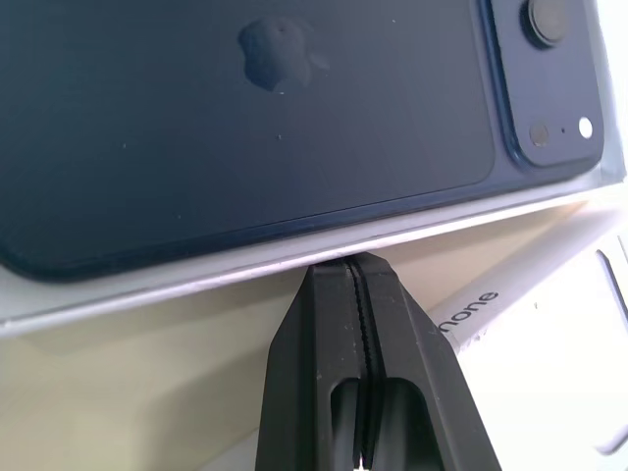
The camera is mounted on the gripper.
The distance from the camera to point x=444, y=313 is 4.6 inches.
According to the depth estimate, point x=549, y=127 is 4.3 inches from the camera.
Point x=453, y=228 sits 4.0 inches from the camera.
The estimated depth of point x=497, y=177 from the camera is 4.1 inches.
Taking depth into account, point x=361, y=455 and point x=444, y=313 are 2.5 inches apart.
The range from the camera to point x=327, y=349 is 2.4 inches.
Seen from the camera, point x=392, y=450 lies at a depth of 2.4 inches.
